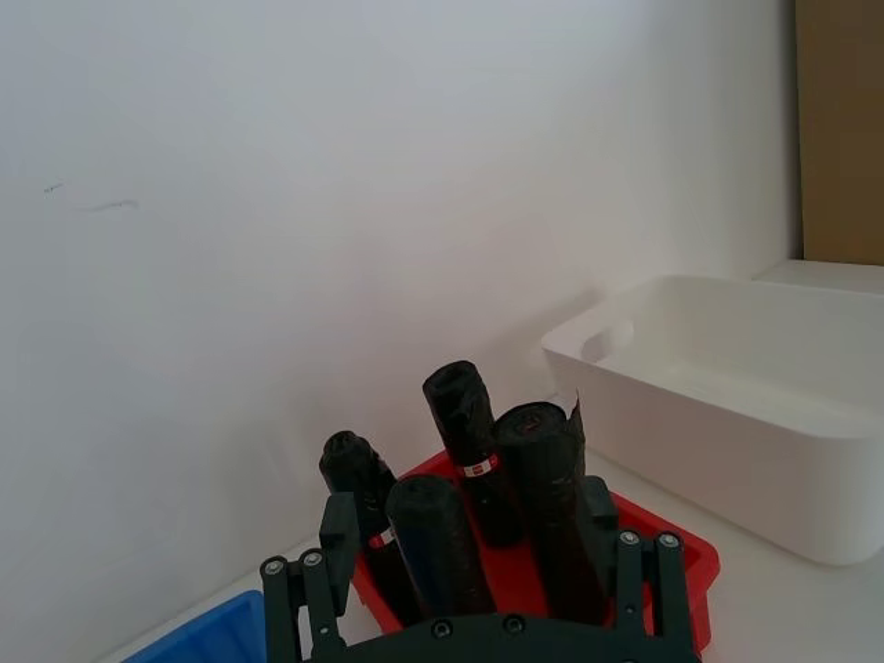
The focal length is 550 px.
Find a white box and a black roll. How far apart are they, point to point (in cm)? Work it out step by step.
White box: pixel (735, 392), depth ≈ 55.4 cm
Black roll: pixel (424, 507), depth ≈ 27.6 cm
Gap in the image plane ≈ 30.9 cm
Depth gap = 55.4 - 27.6 = 27.8 cm
Straight-line distance = sqrt(gap in the image plane^2 + depth gap^2) = sqrt(30.9^2 + 27.8^2) = 41.6 cm
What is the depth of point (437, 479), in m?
0.292
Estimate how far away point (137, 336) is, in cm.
43.9
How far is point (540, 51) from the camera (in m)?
0.569
